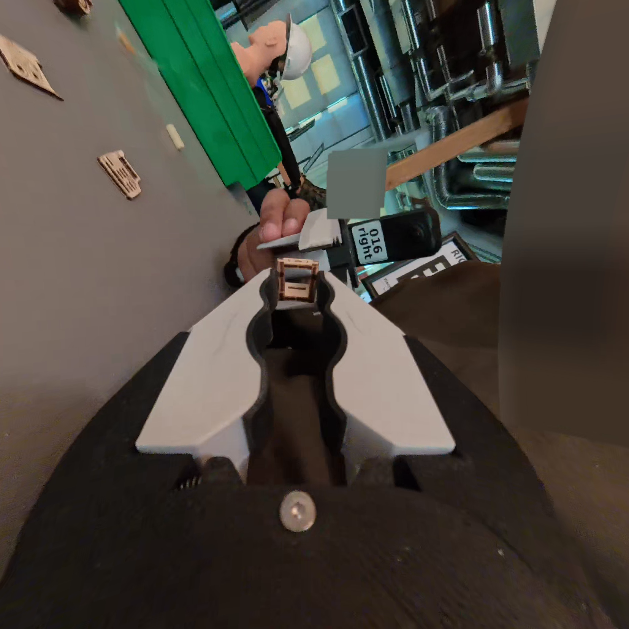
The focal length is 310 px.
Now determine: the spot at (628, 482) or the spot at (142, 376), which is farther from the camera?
spot at (628, 482)

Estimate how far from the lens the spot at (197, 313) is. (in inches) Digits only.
8.8

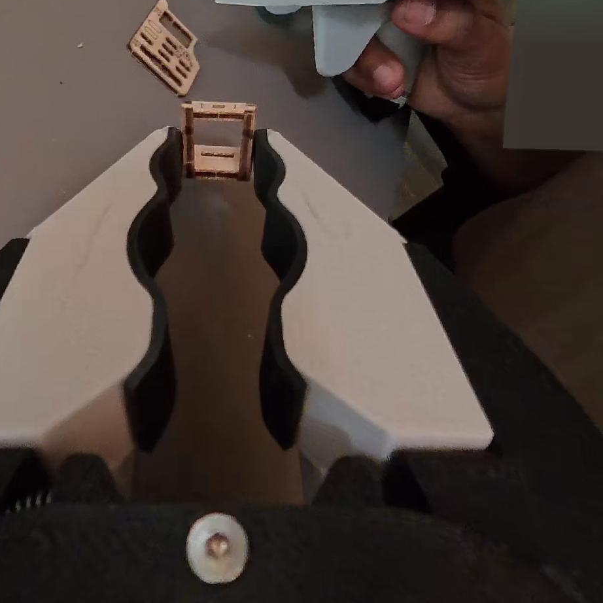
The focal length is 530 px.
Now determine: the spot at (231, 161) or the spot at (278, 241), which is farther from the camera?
spot at (231, 161)

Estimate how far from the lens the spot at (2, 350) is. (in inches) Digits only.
2.8

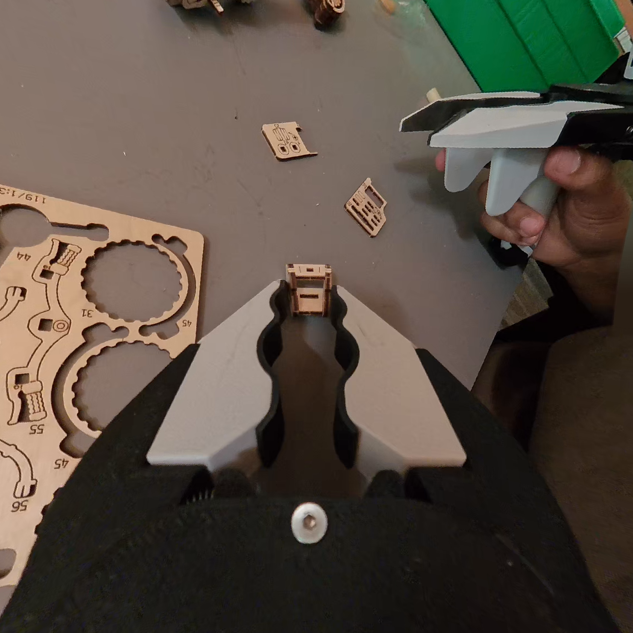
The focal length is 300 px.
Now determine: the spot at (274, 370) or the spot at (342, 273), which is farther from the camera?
spot at (342, 273)

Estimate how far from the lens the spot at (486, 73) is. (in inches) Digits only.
13.7

